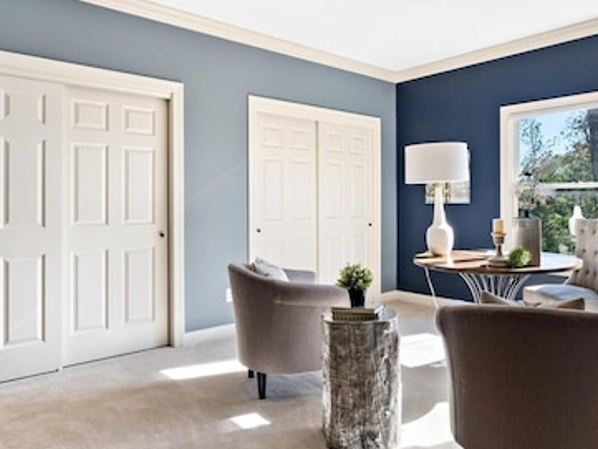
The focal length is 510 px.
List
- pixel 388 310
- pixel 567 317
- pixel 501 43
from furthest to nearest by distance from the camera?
1. pixel 501 43
2. pixel 388 310
3. pixel 567 317

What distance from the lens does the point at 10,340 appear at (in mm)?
3466

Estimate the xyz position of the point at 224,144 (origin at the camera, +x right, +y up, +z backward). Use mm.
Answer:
(-610, 675, -4325)

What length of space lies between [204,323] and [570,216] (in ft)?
10.7

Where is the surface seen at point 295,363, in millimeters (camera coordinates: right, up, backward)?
(-7, -794, -2951)

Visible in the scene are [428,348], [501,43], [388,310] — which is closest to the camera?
[388,310]

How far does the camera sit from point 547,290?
3.50 m

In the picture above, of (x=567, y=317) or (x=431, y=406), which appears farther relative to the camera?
(x=431, y=406)

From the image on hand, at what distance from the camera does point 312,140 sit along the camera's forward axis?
5014 millimetres

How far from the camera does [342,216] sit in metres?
5.28

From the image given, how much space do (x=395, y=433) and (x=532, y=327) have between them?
995 millimetres

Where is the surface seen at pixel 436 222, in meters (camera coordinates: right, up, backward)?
(0.98, 0.01, -3.50)

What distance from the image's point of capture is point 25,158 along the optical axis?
346 centimetres

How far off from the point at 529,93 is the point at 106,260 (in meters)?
3.86

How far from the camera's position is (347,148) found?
208 inches

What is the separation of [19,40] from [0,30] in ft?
0.35

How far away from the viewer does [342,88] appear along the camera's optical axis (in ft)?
17.0

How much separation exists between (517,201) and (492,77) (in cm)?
125

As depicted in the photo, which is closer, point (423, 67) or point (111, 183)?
point (111, 183)

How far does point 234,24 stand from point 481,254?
8.95 feet

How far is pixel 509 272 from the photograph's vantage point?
280 cm

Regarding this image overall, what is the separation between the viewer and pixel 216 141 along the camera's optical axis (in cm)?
428

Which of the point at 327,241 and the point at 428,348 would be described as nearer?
the point at 428,348
